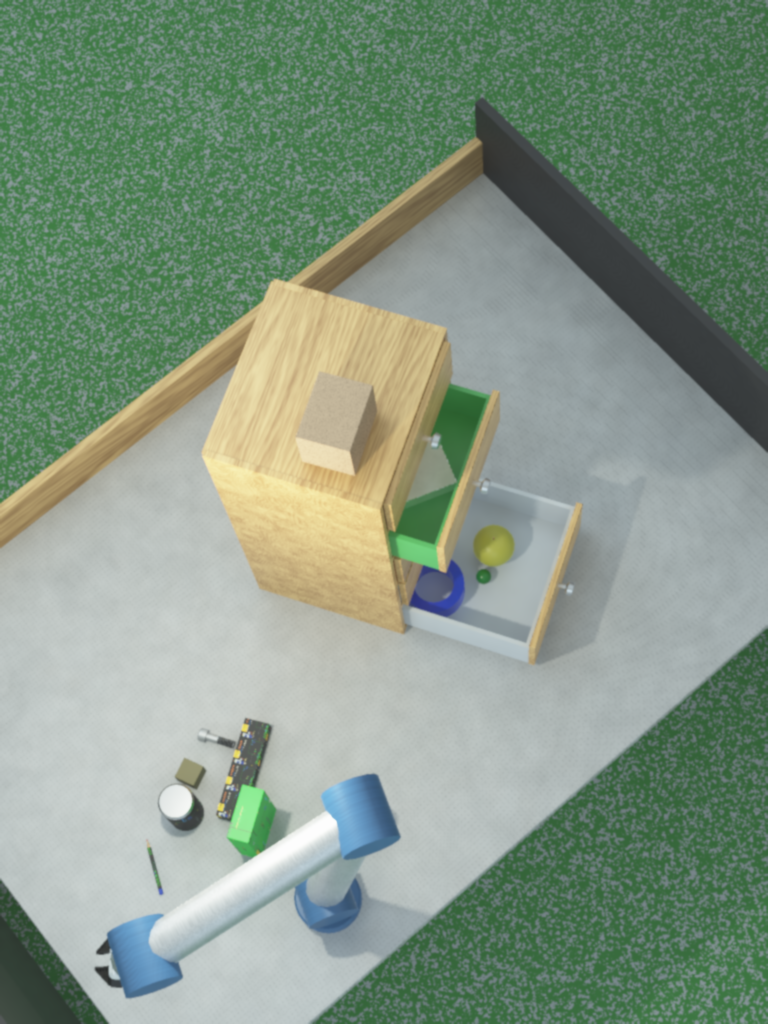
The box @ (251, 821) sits 10.3 feet from the camera.
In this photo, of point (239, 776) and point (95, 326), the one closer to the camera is point (239, 776).
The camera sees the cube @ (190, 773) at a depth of 10.8 feet.
